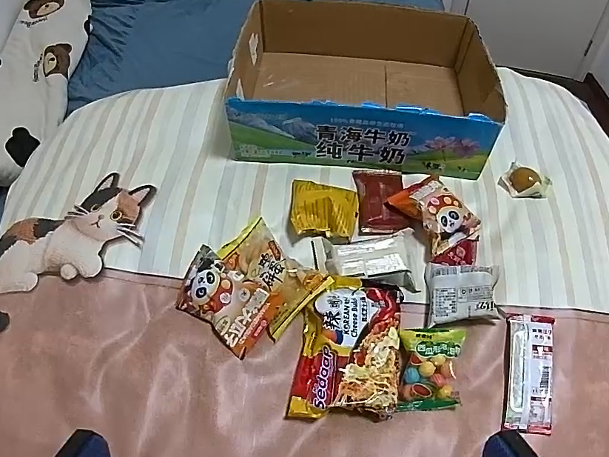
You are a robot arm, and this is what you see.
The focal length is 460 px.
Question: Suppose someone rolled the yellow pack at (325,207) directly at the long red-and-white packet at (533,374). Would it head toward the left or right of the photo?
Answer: right

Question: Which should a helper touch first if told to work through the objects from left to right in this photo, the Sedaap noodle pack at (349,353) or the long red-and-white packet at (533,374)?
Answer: the Sedaap noodle pack

